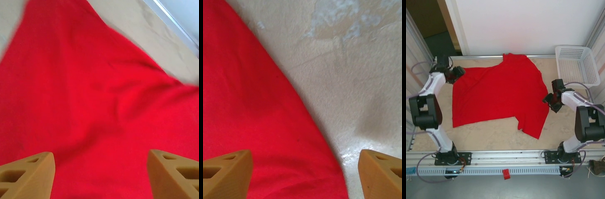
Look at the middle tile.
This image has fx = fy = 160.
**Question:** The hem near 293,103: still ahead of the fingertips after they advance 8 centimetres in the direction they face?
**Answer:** no

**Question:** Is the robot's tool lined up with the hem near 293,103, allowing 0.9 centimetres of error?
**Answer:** no

